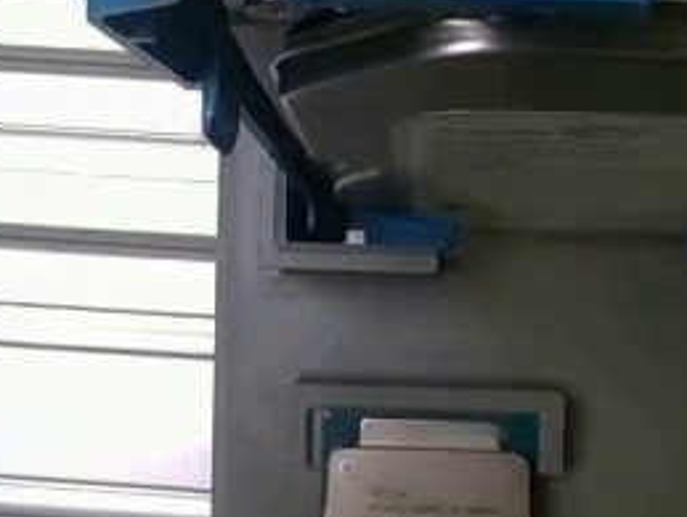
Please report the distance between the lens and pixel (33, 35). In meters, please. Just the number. 0.241
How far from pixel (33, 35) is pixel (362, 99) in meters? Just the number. 0.161
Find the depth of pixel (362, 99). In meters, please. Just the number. 0.102
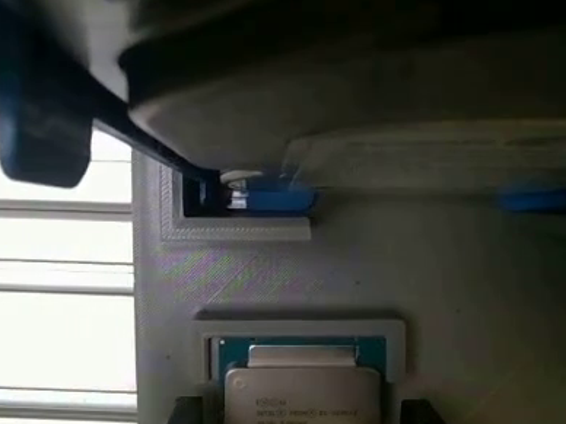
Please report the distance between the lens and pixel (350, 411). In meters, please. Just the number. 0.151
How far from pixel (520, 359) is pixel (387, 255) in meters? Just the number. 0.049
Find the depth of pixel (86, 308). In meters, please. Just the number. 0.167
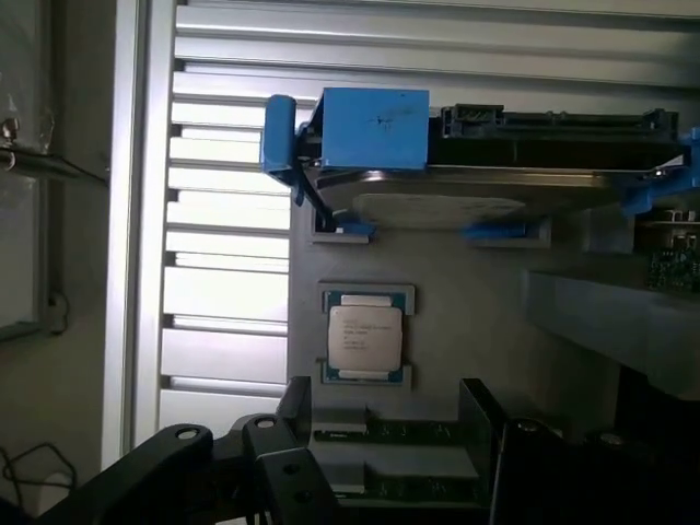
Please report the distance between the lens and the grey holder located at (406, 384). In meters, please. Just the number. 0.251
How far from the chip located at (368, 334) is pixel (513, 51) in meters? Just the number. 0.191
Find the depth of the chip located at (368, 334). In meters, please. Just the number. 0.248
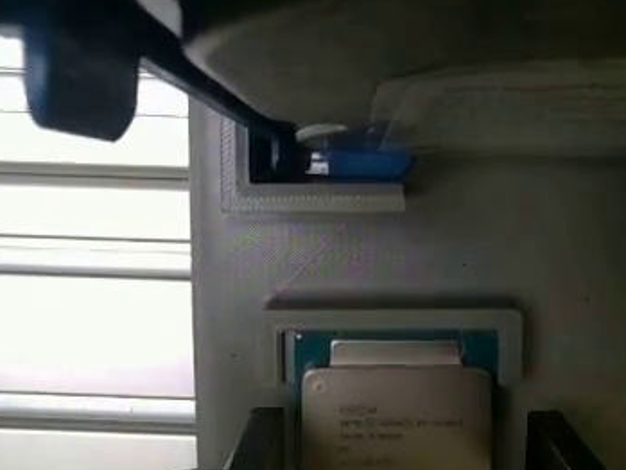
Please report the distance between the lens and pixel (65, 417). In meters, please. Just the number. 0.181
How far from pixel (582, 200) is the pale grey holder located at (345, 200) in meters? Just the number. 0.066
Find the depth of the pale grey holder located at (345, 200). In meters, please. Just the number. 0.125
